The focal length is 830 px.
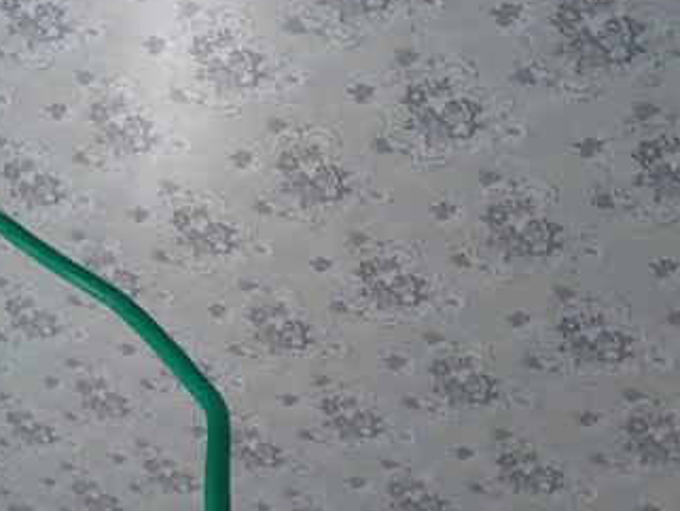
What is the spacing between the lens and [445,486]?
0.62m

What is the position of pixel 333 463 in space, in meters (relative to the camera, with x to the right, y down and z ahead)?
(-0.005, 0.159, 0.628)

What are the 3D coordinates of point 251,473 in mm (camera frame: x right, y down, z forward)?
(-71, 175, 649)

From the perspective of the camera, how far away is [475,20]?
474mm

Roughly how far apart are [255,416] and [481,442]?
0.17 meters

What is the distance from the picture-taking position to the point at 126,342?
0.62m

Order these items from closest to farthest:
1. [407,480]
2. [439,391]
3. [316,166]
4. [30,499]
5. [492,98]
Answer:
[492,98] → [316,166] → [439,391] → [407,480] → [30,499]

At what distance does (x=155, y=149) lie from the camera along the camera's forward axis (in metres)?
0.54

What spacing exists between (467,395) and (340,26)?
0.26 m

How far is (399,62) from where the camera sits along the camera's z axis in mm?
489

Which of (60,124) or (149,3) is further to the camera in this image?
(60,124)

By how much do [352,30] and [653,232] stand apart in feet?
0.68

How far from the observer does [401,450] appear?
0.61 metres

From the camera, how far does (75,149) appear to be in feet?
1.81

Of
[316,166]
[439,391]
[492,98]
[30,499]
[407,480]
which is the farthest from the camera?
[30,499]

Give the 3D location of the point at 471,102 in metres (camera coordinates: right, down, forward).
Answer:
(0.072, -0.084, 0.493)

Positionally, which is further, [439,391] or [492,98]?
[439,391]

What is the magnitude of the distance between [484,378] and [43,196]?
1.084 feet

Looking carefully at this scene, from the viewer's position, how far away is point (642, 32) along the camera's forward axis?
1.518 ft

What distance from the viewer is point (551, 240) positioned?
520 millimetres

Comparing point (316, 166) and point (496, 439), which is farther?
point (496, 439)

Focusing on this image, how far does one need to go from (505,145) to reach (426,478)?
257 mm

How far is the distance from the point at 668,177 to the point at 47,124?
1.249 feet
